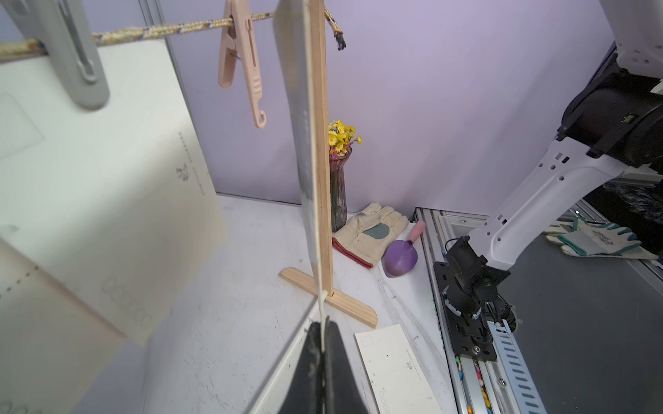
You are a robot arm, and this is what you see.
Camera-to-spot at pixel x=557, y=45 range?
Along the camera's viewing axis, the spot at pixel x=557, y=45 is 19.0 inches out.
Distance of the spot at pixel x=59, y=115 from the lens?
Along the camera's viewing axis, the spot at pixel x=59, y=115 is 3.7 inches out.
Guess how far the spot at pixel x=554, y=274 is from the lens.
The spot at pixel x=554, y=274 appears at a camera distance of 22.1 inches.
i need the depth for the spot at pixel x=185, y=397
The spot at pixel x=185, y=397 has a depth from the camera of 13.9 inches.
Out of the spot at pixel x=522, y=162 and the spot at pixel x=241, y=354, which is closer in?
Out of the spot at pixel x=522, y=162 and the spot at pixel x=241, y=354, closest to the camera is the spot at pixel x=241, y=354.
